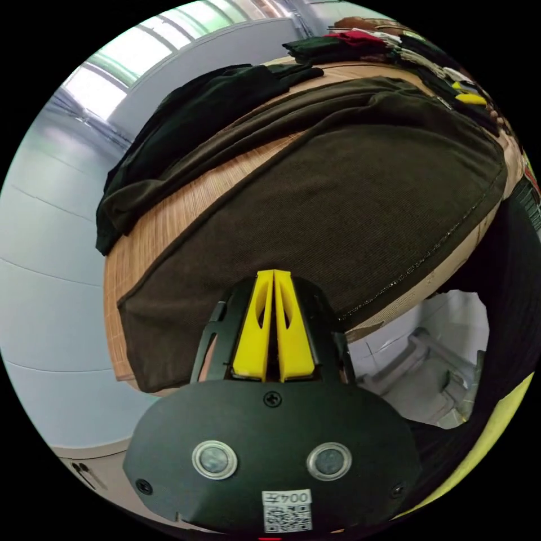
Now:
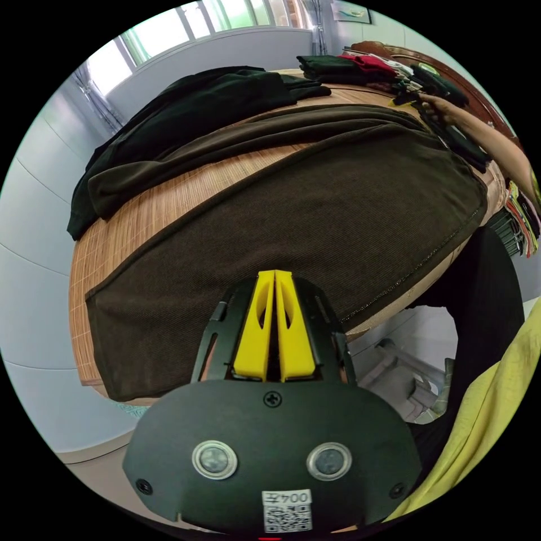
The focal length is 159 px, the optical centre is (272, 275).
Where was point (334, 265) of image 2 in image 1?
[331, 257]
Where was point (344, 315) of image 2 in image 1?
[345, 311]
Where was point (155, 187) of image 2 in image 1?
[167, 198]
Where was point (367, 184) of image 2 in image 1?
[366, 161]
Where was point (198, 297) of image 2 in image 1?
[205, 298]
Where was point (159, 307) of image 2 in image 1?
[176, 310]
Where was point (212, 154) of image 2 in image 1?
[210, 160]
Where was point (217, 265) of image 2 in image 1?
[220, 268]
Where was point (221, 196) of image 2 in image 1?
[220, 201]
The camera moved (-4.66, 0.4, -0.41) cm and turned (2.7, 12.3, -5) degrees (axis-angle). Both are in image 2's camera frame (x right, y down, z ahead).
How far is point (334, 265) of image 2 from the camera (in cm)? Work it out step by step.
Same point in image 1: (331, 257)
Lens distortion: small
Corrected for the turn = (331, 257) rotated by (-2.7, -12.3, 5) degrees = (295, 269)
Parallax in x = 295 − 334 = -39 px
Pixels from centre = 295 − 272 = 23 px
Depth = (focal length × move right − pixels from centre × move ahead) ÷ parallax = (159 × (-4.66) − 23 × (-0.41)) ÷ (-39) = (-740.94 − (-9.43)) ÷ (-39) = -731.51 ÷ (-39) = 18.8 cm
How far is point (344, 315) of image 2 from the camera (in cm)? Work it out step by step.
Same point in image 1: (345, 311)
Lens distortion: too large to triangulate
Depth ≈ 17.3 cm
